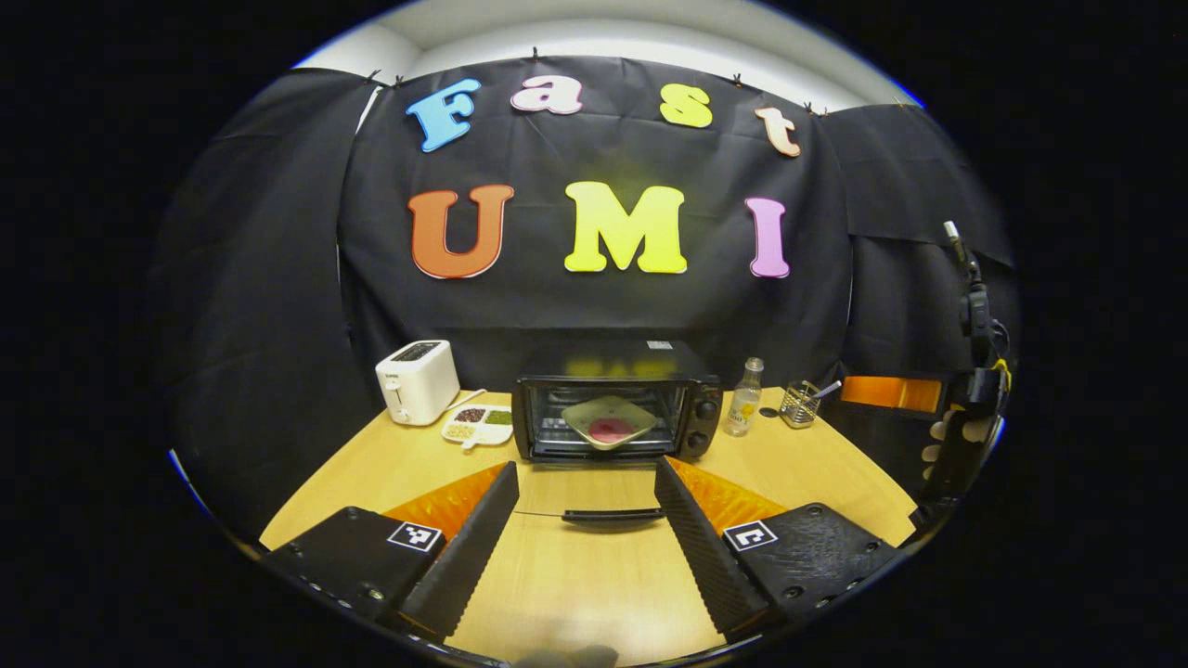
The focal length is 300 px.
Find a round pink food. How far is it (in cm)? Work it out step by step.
Location: (613, 430)
Opposite edges: (589, 430), (635, 430)
Size in pixels = 635 - 589 = 46 px
True size ≈ 7.8 cm
Depth = focal length × true size / size in pixels = 300 × 7.8 / 46 = 50.9 cm
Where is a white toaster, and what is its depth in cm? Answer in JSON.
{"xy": [414, 372], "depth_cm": 50.5}
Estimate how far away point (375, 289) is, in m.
0.67
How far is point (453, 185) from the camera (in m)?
0.64
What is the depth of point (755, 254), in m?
0.74
